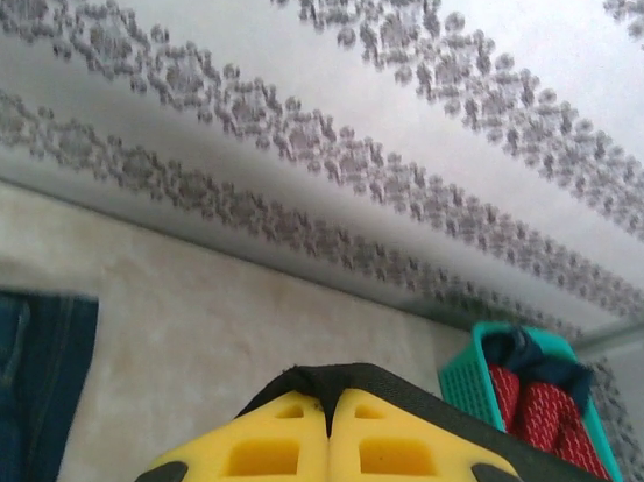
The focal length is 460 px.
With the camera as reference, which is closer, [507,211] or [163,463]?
[163,463]

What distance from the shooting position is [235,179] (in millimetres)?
486

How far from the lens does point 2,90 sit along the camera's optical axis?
388 mm

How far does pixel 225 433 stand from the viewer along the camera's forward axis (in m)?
0.072

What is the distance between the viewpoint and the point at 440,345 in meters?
0.730

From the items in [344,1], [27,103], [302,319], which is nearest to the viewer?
[344,1]

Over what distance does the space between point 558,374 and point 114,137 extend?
27.56 inches

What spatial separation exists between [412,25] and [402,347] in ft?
1.521

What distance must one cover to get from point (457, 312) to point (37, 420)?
1.961ft

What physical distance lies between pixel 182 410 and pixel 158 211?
21.8cm

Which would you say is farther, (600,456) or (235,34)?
(600,456)

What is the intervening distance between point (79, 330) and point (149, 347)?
0.074 m

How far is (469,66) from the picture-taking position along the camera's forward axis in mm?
375

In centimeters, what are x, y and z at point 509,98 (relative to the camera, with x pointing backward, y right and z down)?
(-40.1, 16.5, -12.5)

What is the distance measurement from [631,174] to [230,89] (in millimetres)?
423

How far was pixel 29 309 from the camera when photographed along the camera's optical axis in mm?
396

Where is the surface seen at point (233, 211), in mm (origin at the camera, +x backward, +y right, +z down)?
(-528, -101, -34)

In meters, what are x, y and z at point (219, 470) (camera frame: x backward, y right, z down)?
(-0.062, -0.014, 0.032)

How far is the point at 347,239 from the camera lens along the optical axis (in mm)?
579

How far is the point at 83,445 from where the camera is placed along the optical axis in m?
0.393

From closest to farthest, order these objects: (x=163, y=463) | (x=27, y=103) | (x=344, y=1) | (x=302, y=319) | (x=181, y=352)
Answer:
(x=163, y=463)
(x=344, y=1)
(x=27, y=103)
(x=181, y=352)
(x=302, y=319)

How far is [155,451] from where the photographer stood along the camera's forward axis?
1.390 feet

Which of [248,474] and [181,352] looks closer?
[248,474]
